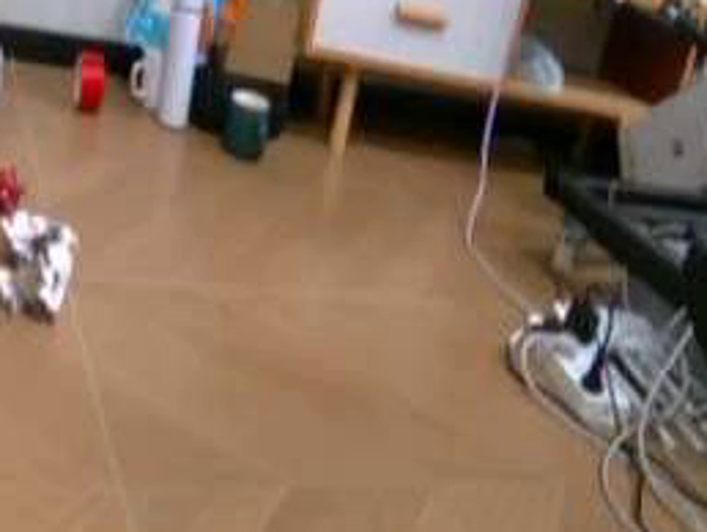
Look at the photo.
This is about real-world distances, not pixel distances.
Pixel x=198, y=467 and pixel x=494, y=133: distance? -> I get 162.3 cm.
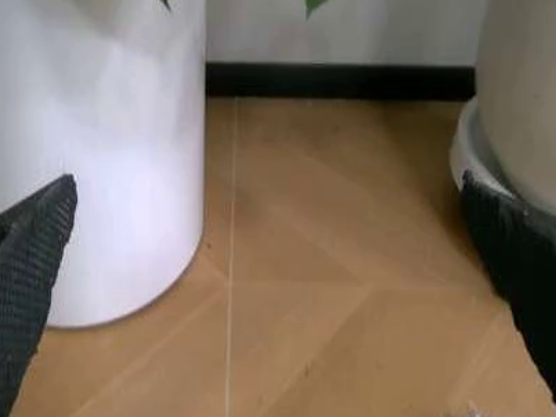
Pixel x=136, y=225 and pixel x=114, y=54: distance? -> I get 17.4 cm.
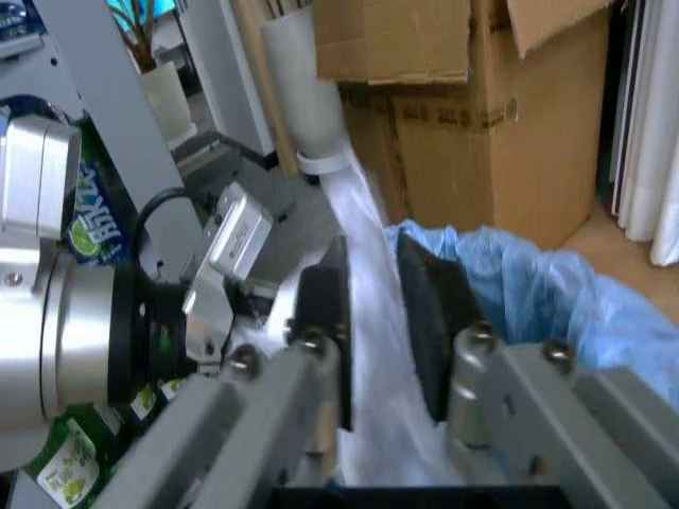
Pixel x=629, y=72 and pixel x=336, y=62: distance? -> I get 61.5 cm.
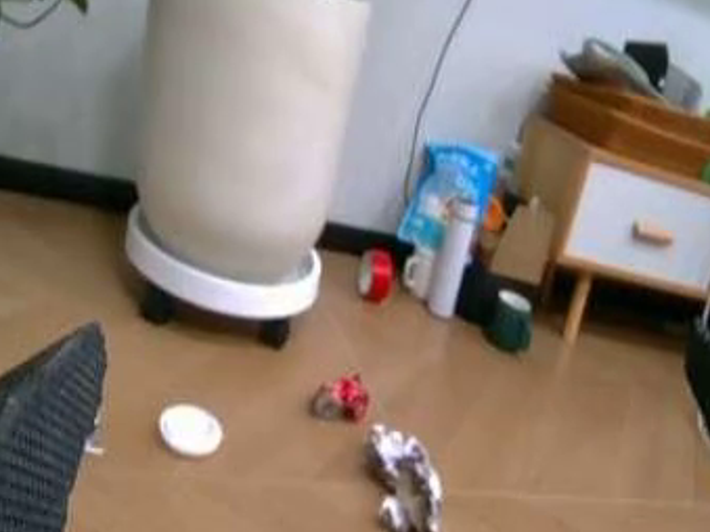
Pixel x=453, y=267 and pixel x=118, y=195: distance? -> I get 82.9 cm.
